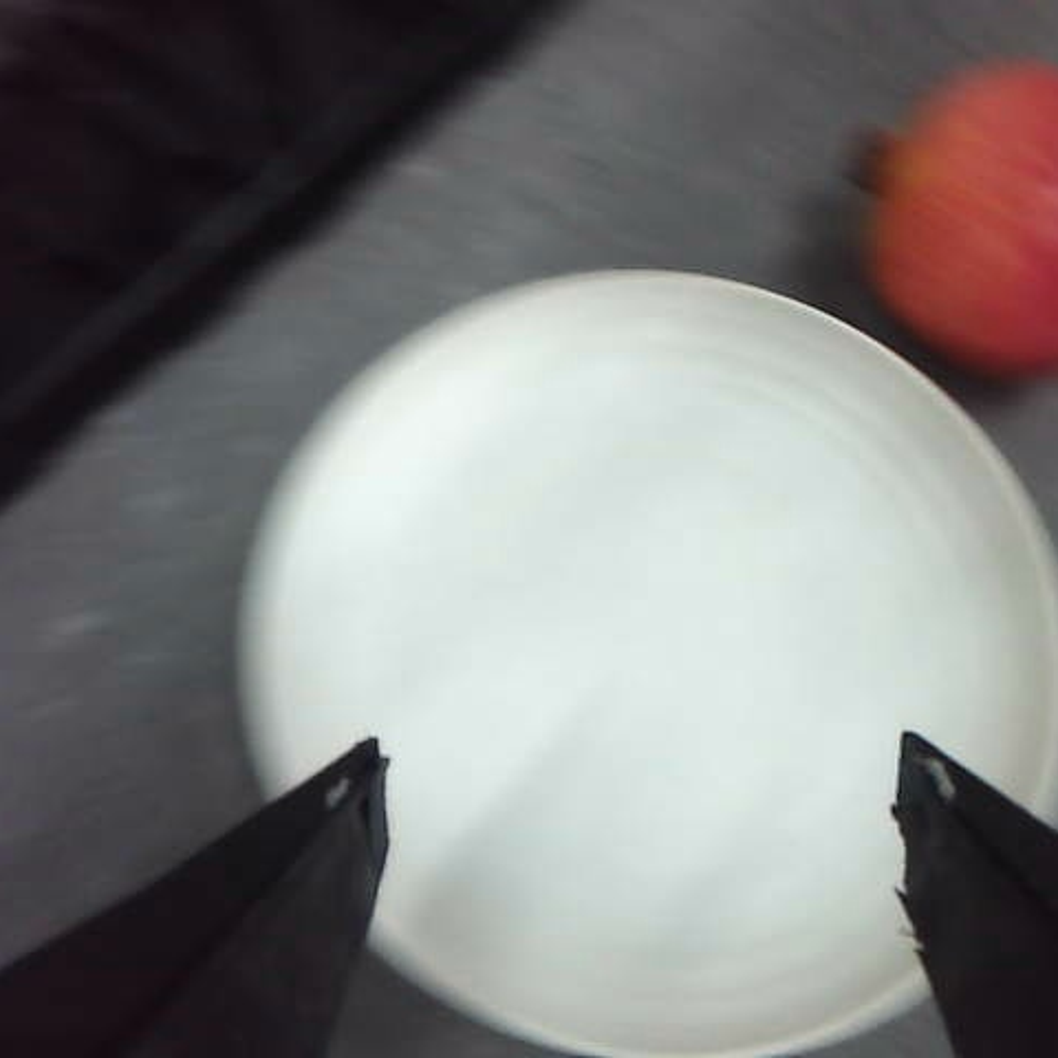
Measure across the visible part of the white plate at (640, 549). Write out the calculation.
Actual size ≈ 20.6 cm
Edge pixels: (414, 979), (890, 352)
Size in pixels = √((890 − 414)² + (979 − 352)²) = 787 px
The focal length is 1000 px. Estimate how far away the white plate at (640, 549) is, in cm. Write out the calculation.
Distance from the camera = focal length × actual size ÷ size in pixels = 1000 × 20.6 ÷ 787 = 26.2 cm
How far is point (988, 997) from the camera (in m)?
0.099
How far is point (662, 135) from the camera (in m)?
0.344
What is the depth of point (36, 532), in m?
0.293
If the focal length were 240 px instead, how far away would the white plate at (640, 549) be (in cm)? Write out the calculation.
Distance from the camera = focal length × actual size ÷ size in pixels = 240 × 20.6 ÷ 787 = 6.3 cm
